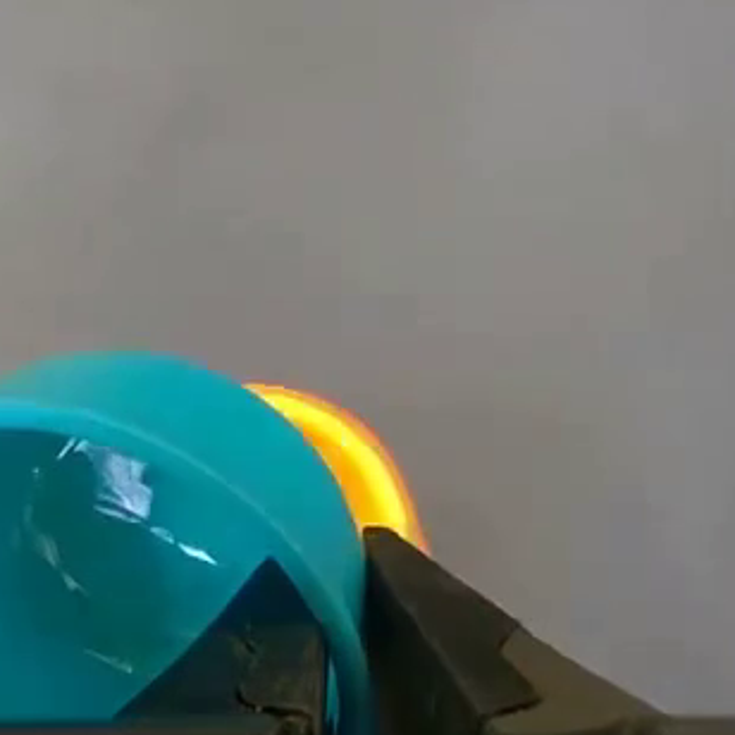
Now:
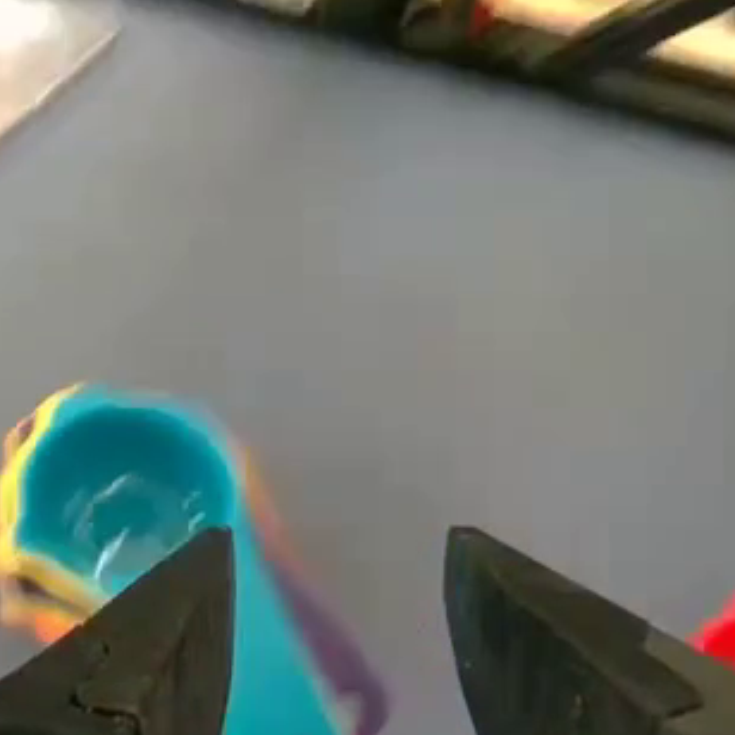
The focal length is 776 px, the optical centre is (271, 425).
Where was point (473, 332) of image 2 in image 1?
[679, 188]
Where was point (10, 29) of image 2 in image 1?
out of view
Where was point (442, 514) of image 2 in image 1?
[634, 469]
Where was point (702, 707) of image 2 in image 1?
on the gripper
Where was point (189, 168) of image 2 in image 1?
out of view
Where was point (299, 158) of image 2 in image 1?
out of view
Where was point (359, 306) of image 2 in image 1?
[522, 154]
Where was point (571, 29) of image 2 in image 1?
out of view
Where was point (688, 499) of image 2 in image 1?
out of view
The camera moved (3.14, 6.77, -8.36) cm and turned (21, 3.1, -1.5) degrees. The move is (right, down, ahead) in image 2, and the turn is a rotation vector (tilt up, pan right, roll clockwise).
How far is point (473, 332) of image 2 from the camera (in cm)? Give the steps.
In image 1: (679, 188)
Lens distortion: small
Without the rotation = (679, 188) rotated by (-21, -3.1, 1.5) degrees = (614, 491)
Parallax in y = 491 - 332 = 159 px
Pixels from centre = 491 - 425 = 66 px
Depth = (focal length * move down - pixels from centre * move ahead) / parallax = (776 * 6.77 - 66 * (-8.36)) / 159 = (5253.52 - (-551.76)) / 159 = 5805.28 / 159 = 36.5 cm
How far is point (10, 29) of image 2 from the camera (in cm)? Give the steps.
In image 1: out of view, so can't triangulate
Depth ~ 46.5 cm
